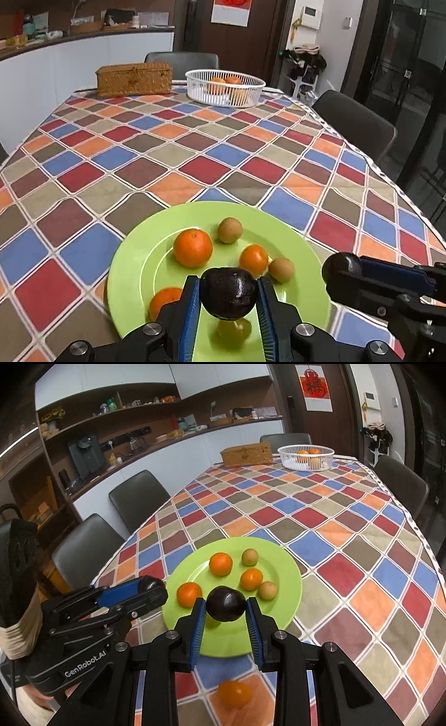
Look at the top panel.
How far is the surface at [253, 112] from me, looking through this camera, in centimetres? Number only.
73.0

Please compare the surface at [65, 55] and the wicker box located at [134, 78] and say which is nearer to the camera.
wicker box located at [134, 78]

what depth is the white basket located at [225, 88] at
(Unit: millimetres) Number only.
718

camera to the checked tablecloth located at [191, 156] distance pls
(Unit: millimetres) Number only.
450

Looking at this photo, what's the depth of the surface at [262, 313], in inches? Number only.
3.7

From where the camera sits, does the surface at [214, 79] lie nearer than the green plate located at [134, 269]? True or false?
false

